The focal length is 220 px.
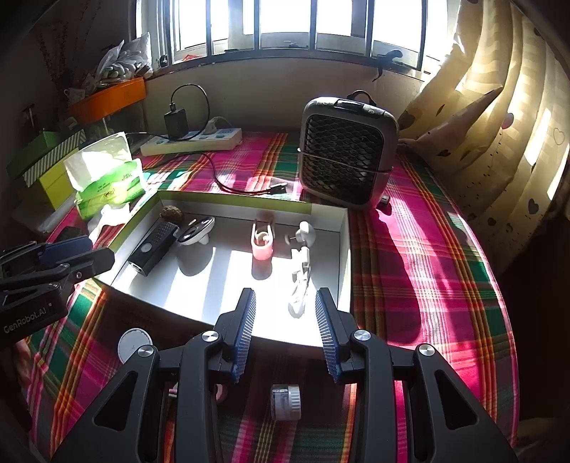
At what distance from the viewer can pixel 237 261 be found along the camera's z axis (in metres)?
0.22

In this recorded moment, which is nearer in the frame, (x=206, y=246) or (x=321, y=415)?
(x=321, y=415)

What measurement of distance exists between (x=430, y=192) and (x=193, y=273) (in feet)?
1.29

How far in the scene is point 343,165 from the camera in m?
0.23

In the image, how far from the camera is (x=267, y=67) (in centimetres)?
42.7

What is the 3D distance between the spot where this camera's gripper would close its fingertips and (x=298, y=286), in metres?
0.07

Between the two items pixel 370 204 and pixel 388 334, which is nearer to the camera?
pixel 388 334

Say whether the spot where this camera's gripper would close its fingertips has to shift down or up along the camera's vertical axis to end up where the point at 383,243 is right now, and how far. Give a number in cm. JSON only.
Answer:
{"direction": "up", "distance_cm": 3.1}

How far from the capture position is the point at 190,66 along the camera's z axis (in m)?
0.44

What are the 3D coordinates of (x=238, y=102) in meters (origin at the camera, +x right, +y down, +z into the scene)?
(-0.119, -0.369, 0.503)

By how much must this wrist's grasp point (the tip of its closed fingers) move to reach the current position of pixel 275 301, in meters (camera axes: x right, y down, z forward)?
(-0.008, 0.018, 0.057)

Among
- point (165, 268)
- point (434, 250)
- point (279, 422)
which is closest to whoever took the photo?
point (279, 422)

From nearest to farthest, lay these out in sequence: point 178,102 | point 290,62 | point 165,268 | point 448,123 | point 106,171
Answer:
1. point 165,268
2. point 106,171
3. point 448,123
4. point 290,62
5. point 178,102

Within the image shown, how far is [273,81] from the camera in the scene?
1.478 feet

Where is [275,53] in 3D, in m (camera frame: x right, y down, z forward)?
(-0.019, -0.459, 0.401)

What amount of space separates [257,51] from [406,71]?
37.6 centimetres

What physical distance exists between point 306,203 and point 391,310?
0.451 ft

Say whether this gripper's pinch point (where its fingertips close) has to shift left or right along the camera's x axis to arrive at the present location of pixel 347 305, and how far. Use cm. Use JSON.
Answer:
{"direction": "right", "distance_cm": 4.6}

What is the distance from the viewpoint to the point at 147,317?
0.17m

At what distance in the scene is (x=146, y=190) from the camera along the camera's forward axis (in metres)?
0.32

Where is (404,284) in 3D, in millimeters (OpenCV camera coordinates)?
(125, 47, 197)

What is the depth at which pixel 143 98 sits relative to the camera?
47.2 cm

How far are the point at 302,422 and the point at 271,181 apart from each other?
301 millimetres

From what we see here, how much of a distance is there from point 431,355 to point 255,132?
549mm

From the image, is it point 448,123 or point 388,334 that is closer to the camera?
point 388,334

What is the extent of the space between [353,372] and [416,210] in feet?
0.97

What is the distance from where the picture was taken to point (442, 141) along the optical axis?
35.0 centimetres
